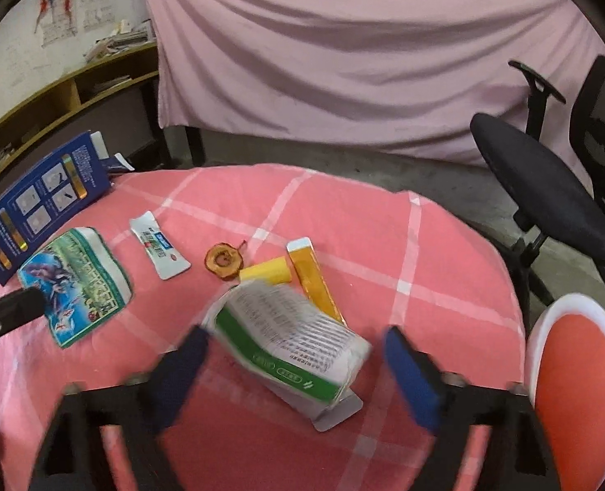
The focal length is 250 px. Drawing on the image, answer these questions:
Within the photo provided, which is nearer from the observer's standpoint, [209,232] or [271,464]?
[271,464]

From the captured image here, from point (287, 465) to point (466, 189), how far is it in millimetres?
1087

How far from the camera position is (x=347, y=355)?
0.102 metres

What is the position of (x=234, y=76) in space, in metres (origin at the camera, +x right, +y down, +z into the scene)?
(-0.251, -0.650, 0.777)

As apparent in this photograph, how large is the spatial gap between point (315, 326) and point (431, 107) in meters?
0.847

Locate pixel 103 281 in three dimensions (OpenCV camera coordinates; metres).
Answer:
(-0.124, 0.021, 0.121)

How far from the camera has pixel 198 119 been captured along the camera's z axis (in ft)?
3.048

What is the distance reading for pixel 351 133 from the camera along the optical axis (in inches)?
32.45

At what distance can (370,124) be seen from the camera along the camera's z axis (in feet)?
2.557

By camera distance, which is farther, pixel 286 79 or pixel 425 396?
pixel 286 79

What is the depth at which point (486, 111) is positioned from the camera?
57.1 centimetres

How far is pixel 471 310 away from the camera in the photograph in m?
0.137

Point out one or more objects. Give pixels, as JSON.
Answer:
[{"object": "white-rimmed bin", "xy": [575, 391]}]

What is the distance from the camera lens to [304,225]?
0.615 ft

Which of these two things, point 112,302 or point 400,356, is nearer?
point 400,356

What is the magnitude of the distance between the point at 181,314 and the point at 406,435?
137 millimetres

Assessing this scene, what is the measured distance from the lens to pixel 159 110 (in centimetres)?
83.6

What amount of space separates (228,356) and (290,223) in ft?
0.349
